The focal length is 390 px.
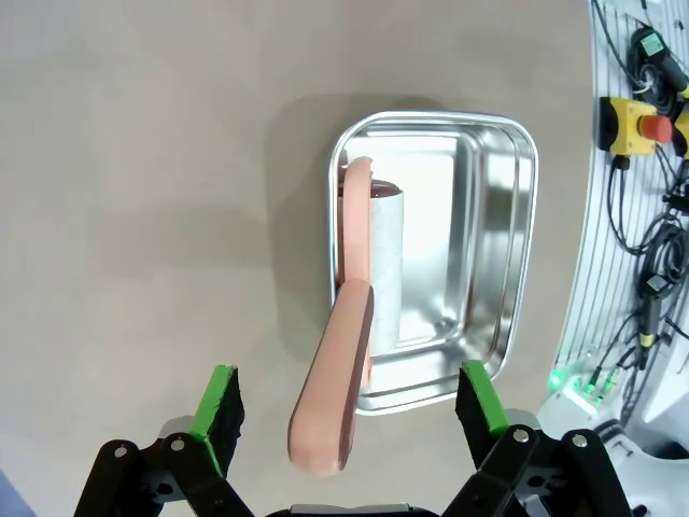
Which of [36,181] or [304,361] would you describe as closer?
[36,181]

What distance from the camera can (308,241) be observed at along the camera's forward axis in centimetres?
25.0

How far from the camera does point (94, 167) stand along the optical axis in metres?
0.198

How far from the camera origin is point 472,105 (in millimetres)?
245

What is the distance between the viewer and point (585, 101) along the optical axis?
265 millimetres

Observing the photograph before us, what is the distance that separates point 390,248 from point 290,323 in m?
0.095

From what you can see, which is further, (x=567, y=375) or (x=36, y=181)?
(x=567, y=375)

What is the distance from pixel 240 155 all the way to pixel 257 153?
0.010 metres

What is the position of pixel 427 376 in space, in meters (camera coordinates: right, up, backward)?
(0.062, -0.081, -0.272)

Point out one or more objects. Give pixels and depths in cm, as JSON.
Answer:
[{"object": "pink handle", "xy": [335, 399], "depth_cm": 11.4}]

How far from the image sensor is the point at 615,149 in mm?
430

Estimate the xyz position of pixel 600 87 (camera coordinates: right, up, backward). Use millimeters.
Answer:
(366, 251, -431)

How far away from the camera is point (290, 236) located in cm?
24.6

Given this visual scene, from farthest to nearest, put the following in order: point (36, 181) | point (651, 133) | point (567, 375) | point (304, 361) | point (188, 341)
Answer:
point (567, 375), point (651, 133), point (304, 361), point (188, 341), point (36, 181)

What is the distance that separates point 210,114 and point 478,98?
0.178 metres

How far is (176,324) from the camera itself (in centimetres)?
24.6

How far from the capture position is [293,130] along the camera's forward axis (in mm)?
224

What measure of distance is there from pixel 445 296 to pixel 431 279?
0.021 m
